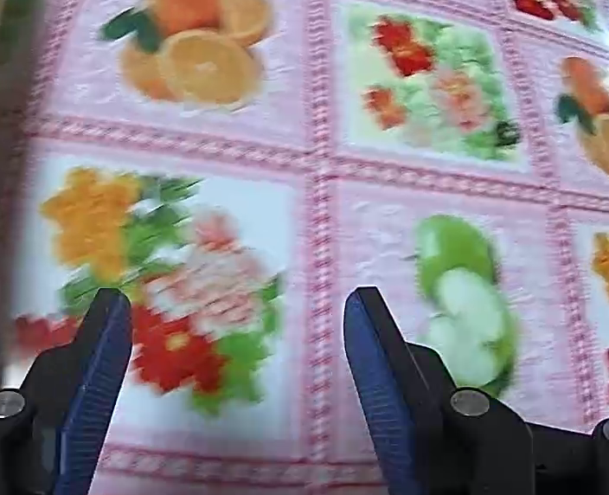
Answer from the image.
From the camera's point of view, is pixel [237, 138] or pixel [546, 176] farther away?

Comparing pixel [546, 176] with pixel [237, 138], the object at greater depth is pixel [546, 176].

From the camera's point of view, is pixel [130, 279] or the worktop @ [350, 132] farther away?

Comparing the worktop @ [350, 132] with pixel [130, 279], the object at greater depth is the worktop @ [350, 132].

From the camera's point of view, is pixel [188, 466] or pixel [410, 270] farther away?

Comparing pixel [410, 270] with pixel [188, 466], the object at greater depth is pixel [410, 270].

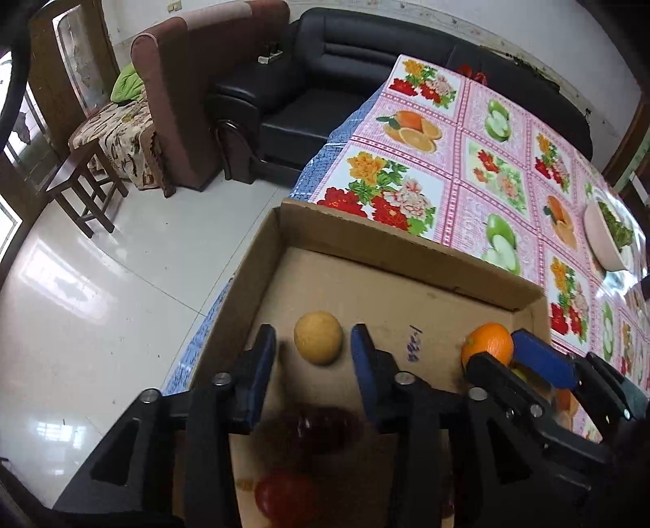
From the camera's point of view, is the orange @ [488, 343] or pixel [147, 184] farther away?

Comparing pixel [147, 184] with the orange @ [488, 343], the object at greater depth is pixel [147, 184].

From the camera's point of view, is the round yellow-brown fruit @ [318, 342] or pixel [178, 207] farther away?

Comparing pixel [178, 207] with the round yellow-brown fruit @ [318, 342], the object at greater depth is pixel [178, 207].

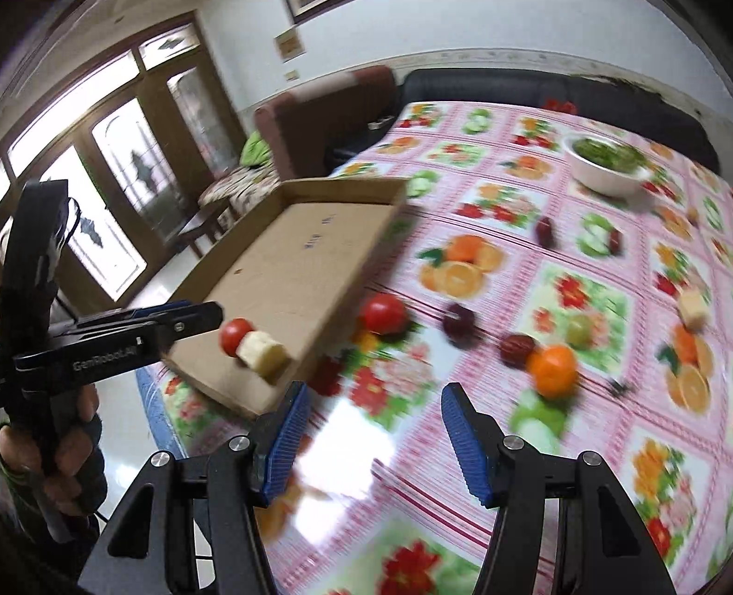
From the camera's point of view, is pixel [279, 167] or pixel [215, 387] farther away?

Comparing pixel [215, 387] with pixel [279, 167], the object at greater depth is pixel [279, 167].

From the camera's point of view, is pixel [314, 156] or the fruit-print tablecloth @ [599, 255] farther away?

Comparing the fruit-print tablecloth @ [599, 255] with pixel [314, 156], the object at greater depth is pixel [314, 156].

